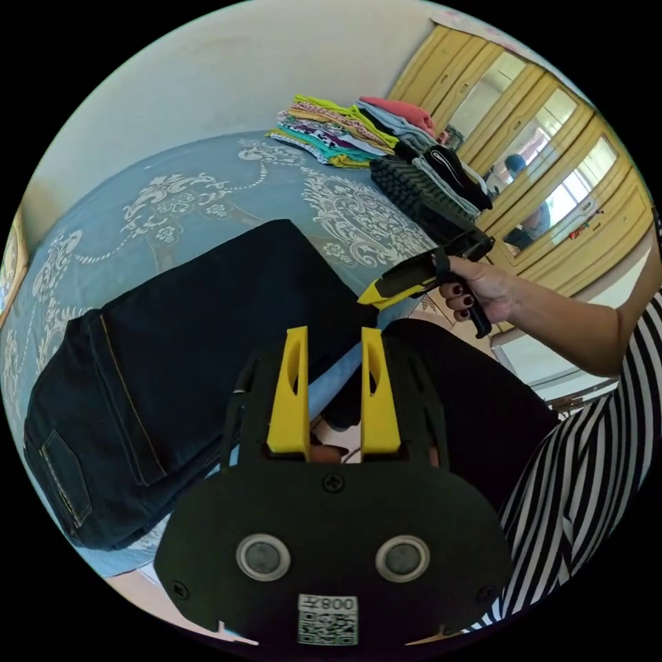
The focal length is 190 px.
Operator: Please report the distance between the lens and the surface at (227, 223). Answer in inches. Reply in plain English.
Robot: Its depth is about 13.9 inches.
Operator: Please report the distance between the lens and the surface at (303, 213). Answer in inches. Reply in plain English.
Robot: Its depth is about 17.1 inches.
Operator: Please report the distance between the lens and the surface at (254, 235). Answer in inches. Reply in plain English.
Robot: Its depth is about 12.2 inches.
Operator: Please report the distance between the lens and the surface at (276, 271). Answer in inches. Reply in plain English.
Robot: Its depth is about 11.8 inches.
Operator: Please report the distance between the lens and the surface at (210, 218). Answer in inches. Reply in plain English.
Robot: Its depth is about 13.5 inches.
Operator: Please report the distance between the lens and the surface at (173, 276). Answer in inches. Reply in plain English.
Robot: Its depth is about 9.6 inches.
